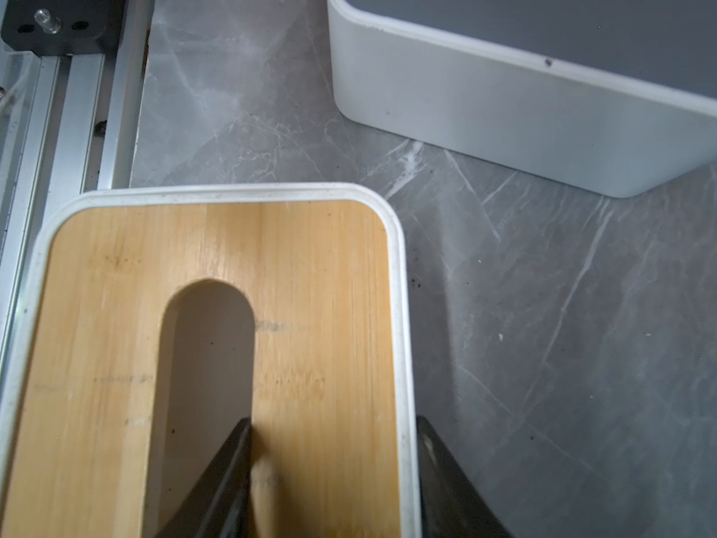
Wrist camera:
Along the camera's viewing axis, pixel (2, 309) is 14.7 centimeters out.
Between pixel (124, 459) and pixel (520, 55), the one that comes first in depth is pixel (124, 459).
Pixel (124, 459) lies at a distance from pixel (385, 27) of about 16.4 centimeters.
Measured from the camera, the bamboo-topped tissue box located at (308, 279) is 9.4 centimeters away.
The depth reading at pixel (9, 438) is 8.0 centimeters.
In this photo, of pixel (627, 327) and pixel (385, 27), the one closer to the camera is pixel (385, 27).
